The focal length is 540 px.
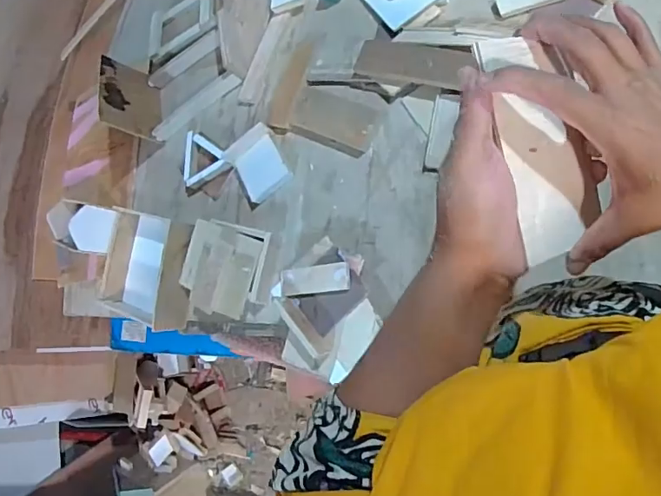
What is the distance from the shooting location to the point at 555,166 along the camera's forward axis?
0.960 ft

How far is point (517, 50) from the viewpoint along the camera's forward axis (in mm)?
283

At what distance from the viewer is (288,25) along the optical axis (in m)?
0.76

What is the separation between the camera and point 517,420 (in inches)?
9.22

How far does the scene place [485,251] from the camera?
10.91 inches

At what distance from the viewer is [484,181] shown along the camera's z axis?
0.27m

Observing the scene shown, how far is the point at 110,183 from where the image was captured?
0.87 metres

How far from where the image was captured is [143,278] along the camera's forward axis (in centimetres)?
80.4

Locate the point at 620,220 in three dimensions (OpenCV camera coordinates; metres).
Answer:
(0.160, -0.020, 0.269)

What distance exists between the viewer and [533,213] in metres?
0.29

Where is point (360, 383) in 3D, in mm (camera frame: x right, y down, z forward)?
(18, 86, 336)

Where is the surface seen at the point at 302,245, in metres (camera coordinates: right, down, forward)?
(-0.036, -0.004, 0.678)
